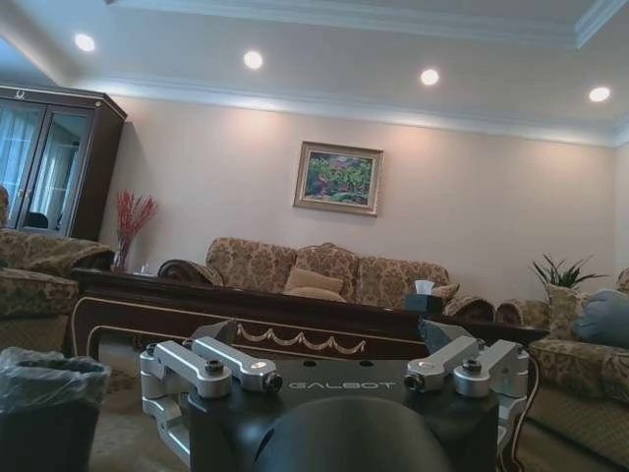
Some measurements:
In camera coordinates, the point at 47,55 has a depth of 3.7 m.
Relative to the camera, the point at 332,245 sits at a depth of 3.5 m.
From the lens, the point at 543,314 is about 2.2 m away.
Of the point at 27,365 and the point at 408,40, the more remote from the camera is the point at 408,40.
Along the camera's viewing axis, the point at 194,120 is 3.9 m out.
